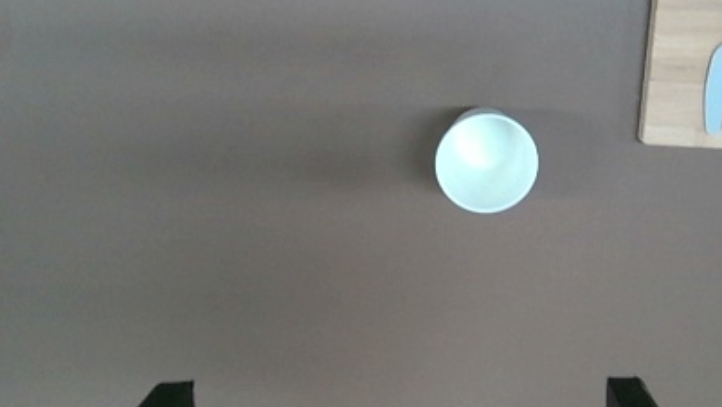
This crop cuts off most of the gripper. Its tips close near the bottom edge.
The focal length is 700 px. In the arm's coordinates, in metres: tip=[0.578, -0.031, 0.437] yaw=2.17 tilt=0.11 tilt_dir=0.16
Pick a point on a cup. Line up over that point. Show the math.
Cup: pixel (488, 155)
Spot straight below the gripper: (452, 96)
Gap right in the picture: about 0.028 m
Gap up in the picture: about -0.040 m
Picture right, in the arm's axes = (cos(yaw), sin(yaw)) = (cos(2.17), sin(2.17)) = (-0.564, 0.826)
Picture up, in the arm's axes = (-sin(yaw), cos(yaw)) = (-0.826, -0.564)
Move = gap right * picture right + gap up * picture up = 0.028 * (-0.564, 0.826) + (-0.040) * (-0.826, -0.564) = (0.017, 0.046) m
Target = tip + move = (0.578, -0.031) + (0.017, 0.046) = (0.595, 0.015) m
Distance to move = sqrt(0.017^2 + 0.046^2) = 0.049 m
Lined up to begin with (within 0.02 m)? 0.049 >= 0.02, so no
